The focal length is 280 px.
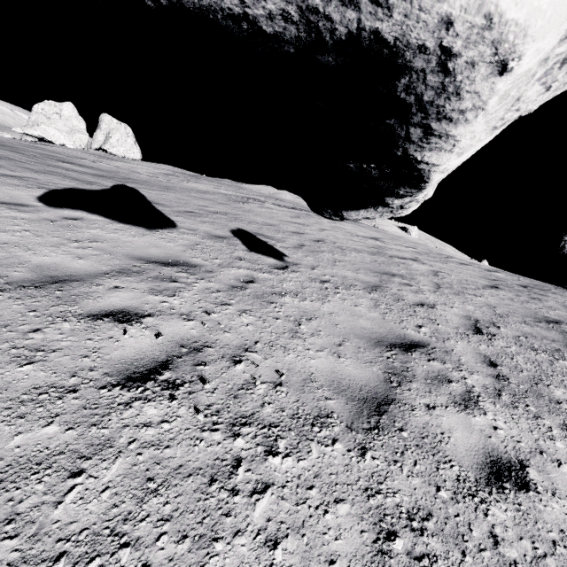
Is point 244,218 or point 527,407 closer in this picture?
point 527,407

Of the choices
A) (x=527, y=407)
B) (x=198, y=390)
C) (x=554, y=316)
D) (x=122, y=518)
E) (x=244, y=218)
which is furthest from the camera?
(x=244, y=218)

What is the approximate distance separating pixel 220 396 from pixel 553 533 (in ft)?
8.88

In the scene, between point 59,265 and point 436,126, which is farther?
point 59,265

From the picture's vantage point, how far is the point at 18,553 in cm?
135

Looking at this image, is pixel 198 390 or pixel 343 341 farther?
pixel 343 341

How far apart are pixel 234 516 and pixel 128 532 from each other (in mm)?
571

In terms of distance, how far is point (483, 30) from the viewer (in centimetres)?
50

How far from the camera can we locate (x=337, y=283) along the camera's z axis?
6.25 meters

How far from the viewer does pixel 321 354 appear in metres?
3.51

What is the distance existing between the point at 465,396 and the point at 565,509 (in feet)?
4.00

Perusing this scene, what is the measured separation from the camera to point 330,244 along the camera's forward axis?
10156 millimetres

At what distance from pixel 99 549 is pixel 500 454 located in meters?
3.23

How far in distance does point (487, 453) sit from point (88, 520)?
10.4 ft

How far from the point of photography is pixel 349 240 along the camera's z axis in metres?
12.0

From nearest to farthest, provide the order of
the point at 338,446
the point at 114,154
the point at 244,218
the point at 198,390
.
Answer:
the point at 338,446
the point at 198,390
the point at 244,218
the point at 114,154

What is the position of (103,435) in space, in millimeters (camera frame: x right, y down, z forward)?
(-1250, 1053, 1965)

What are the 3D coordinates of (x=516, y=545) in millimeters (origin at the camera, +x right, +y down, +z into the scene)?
(1586, 1786, 1934)

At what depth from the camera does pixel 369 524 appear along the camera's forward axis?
1840mm

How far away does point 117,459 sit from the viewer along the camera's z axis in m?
1.84

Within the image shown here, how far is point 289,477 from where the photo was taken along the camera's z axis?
1.99 m

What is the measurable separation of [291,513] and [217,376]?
1308mm

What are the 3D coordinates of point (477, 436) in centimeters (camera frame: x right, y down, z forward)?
(193, 152, 282)
